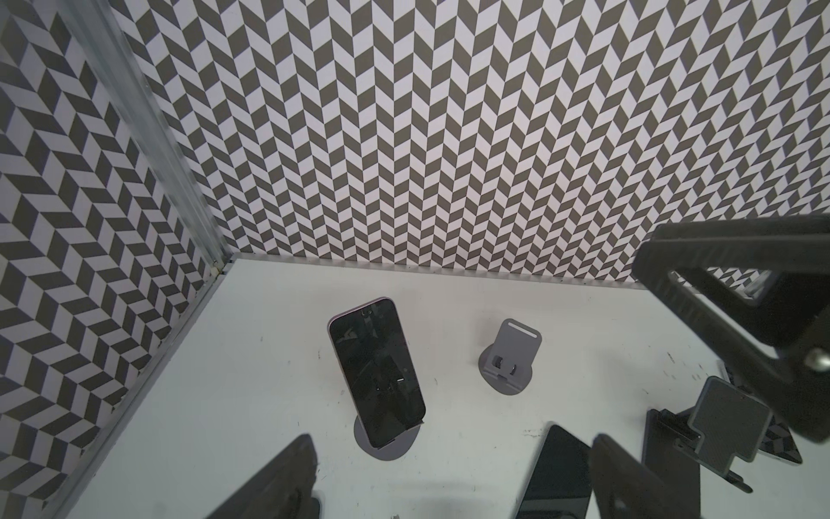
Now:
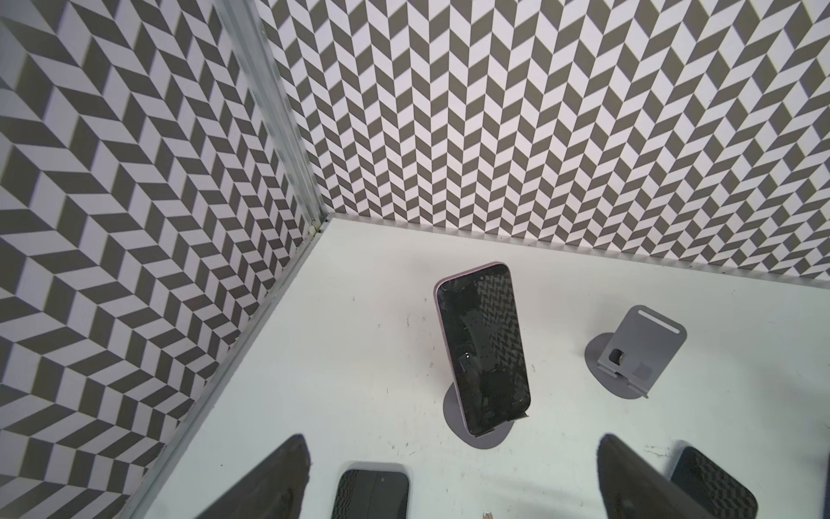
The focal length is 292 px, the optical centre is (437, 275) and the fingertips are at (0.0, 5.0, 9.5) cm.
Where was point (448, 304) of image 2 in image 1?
[342, 337]
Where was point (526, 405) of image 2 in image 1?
[421, 414]
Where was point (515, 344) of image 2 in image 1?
[407, 365]
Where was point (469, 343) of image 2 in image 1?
[364, 369]
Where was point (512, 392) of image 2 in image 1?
[408, 405]
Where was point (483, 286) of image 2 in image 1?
[373, 319]
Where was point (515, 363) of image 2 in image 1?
[408, 382]
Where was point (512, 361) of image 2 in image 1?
[406, 380]
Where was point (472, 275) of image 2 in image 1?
[360, 311]
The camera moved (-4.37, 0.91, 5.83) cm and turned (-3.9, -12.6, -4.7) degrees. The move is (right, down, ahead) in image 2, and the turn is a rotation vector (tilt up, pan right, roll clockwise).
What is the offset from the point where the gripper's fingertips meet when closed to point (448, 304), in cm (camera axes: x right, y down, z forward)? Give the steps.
In image 1: (342, 337)
Lens distortion: small
Corrected for the turn = (342, 337) rotated by (3.9, 12.6, 4.7) degrees = (406, 309)
Disparity in x = 406 - 448 = -42 px
Pixels from centre = 406 - 437 = -31 px
Depth = (focal length * move right - pixels from centre * move ahead) / disparity = (292 * (-4.37) - (-31) * 5.83) / (-42) = (-1276.04 - (-180.73)) / (-42) = -1095.31 / (-42) = 26.1 cm
Right of the camera = (x - centre x) * depth / focal length = (448 - 437) * 26.1 / 292 = 1.0 cm
Down from the camera = (y - centre y) * depth / focal length = (304 - 275) * 26.1 / 292 = 2.6 cm
Offset = (right, down, depth) - fingertips = (1.0, 2.6, 26.1) - (0.0, 5.0, 9.5) = (1.0, -2.4, 16.6) cm
Between the fingers? no
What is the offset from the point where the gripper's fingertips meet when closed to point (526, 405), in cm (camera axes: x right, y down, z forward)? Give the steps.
In image 1: (421, 414)
Lens distortion: small
Corrected for the turn = (421, 414) rotated by (3.9, 12.6, 4.7) degrees = (475, 392)
Disparity in x = 475 - 526 = -51 px
Pixels from centre = 475 - 437 = 38 px
Depth = (focal length * move right - pixels from centre * move ahead) / disparity = (292 * (-4.37) - 38 * 5.83) / (-51) = (-1276.04 - 221.54) / (-51) = -1497.58 / (-51) = 29.4 cm
Right of the camera: about 8.8 cm
Down from the camera: about 12.2 cm
Offset = (right, down, depth) - fingertips = (8.8, 12.2, 29.4) - (0.0, 5.0, 9.5) = (8.8, 7.2, 19.9) cm
Between the fingers? no
